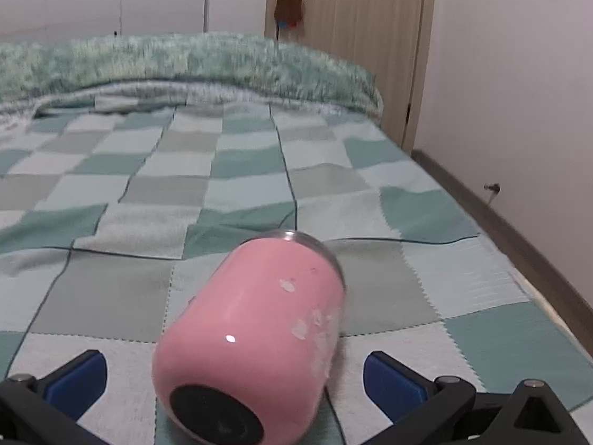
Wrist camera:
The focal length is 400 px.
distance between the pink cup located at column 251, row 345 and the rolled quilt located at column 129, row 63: 85.9cm.
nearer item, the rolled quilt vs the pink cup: The pink cup.
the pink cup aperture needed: 7.8cm.
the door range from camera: 170.1cm.
